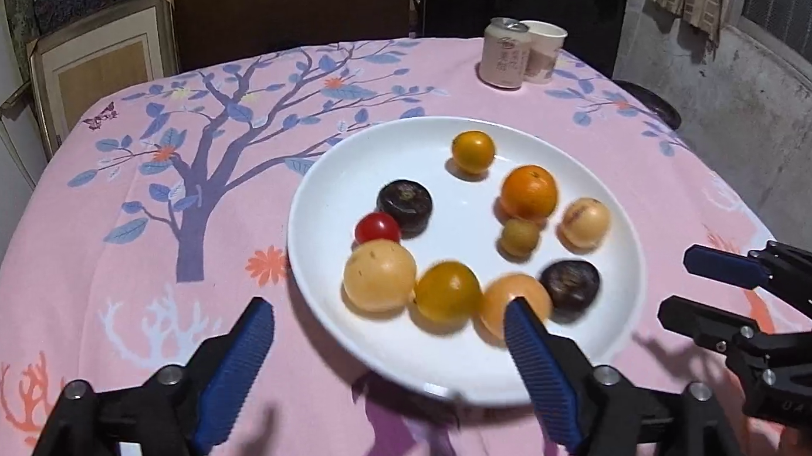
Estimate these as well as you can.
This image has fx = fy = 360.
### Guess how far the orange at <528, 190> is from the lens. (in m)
0.25 m

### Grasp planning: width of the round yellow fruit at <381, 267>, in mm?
41 mm

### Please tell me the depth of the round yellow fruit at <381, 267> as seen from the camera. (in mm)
200 mm

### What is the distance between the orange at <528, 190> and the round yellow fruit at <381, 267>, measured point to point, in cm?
13 cm

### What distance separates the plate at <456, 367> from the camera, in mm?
188 mm

